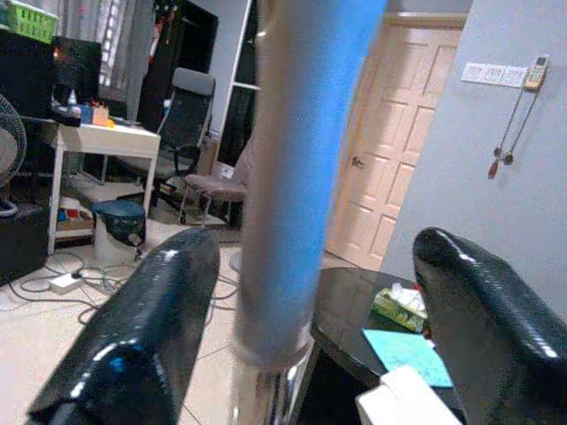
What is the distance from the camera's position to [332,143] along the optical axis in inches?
3.39

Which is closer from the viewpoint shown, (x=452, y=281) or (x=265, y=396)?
(x=452, y=281)

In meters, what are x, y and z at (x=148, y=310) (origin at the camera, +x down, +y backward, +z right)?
(0.017, -0.063, -0.023)

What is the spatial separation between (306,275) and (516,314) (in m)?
0.050

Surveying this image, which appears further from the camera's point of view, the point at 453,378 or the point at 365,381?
the point at 365,381

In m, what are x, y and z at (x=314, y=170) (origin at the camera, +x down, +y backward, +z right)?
(-0.010, -0.086, 0.007)

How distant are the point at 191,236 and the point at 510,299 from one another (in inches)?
2.62

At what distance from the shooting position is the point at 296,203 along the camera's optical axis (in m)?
0.089

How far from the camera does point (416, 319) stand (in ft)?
3.537

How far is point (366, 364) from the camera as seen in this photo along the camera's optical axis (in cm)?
97.6

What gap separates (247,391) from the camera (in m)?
0.116

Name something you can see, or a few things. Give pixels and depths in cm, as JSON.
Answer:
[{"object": "blue handle", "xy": [297, 176], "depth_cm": 8.6}]

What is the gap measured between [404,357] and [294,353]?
1.027m

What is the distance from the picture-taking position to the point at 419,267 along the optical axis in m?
0.098

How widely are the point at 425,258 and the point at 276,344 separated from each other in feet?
0.159

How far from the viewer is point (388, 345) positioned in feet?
3.372

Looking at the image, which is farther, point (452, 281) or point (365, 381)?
point (365, 381)

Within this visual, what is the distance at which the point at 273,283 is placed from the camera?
98mm
